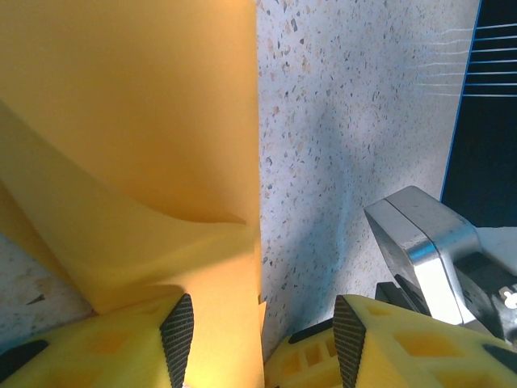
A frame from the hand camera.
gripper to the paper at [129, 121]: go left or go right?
left
